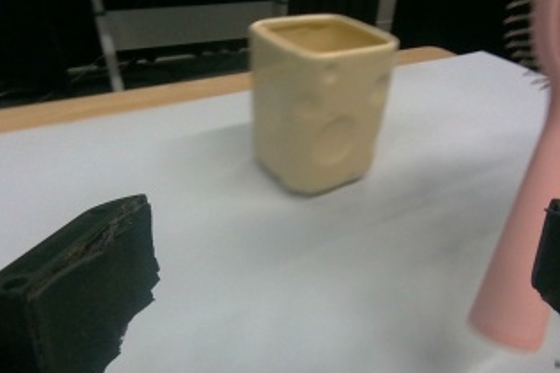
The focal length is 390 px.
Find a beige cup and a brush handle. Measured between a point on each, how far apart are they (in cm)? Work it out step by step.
Beige cup: at (322, 55), depth ≈ 22.7 cm
Brush handle: at (511, 309), depth ≈ 15.9 cm
Difference across the image ≈ 15.1 cm
Depth difference = 22.7 - 15.9 = 6.8 cm
Total distance = √(difference across the image² + depth difference²) = √(15.1² + 6.8²) = 16.6 cm
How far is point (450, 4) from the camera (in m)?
1.06
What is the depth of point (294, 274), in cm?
23.9
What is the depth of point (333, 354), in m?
0.20
